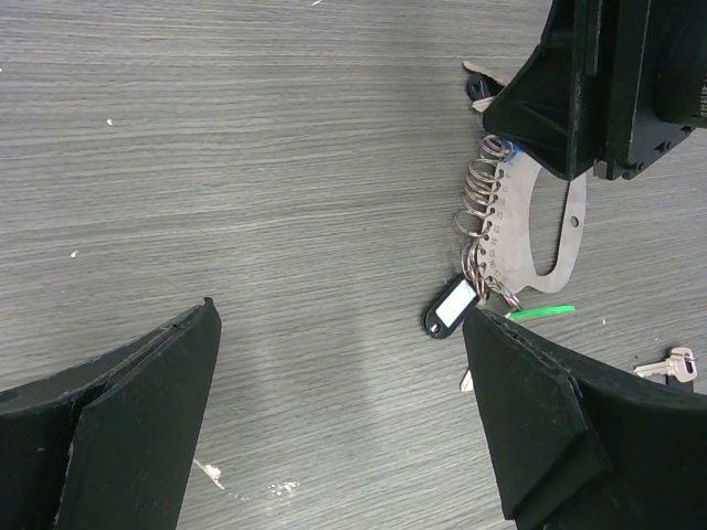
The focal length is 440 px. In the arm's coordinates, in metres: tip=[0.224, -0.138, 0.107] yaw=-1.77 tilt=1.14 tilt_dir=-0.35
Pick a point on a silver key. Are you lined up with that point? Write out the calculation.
Silver key: at (681, 367)
Spot straight below the gripper: (294, 340)
Gap right in the image ≈ 0.284 m
Gap up in the image ≈ -0.015 m
Image right, in the arm's axes = (cos(yaw), sin(yaw)) = (cos(-1.77), sin(-1.77)) = (-0.198, -0.980)
Image up, in the arm's axes = (-sin(yaw), cos(yaw)) = (0.980, -0.198)
Move = gap right × image right + gap up × image up = 0.284 × (-0.198, -0.980) + (-0.015) × (0.980, -0.198) = (-0.071, -0.275) m
New position = tip + move = (0.224, -0.138) + (-0.071, -0.275) = (0.153, -0.413) m
Length of the move = √((-0.071)² + (-0.275)²) = 0.284 m
Lined up (within 0.02 m)? 0.284 ≥ 0.02, so no
